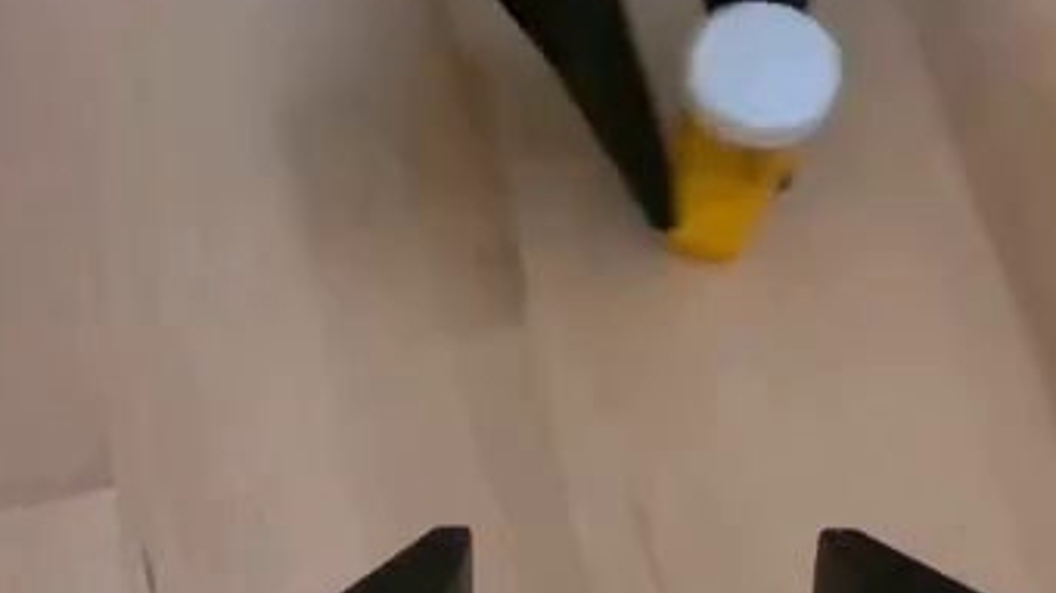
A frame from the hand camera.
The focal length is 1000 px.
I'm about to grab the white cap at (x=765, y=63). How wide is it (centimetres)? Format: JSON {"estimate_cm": 3.0}
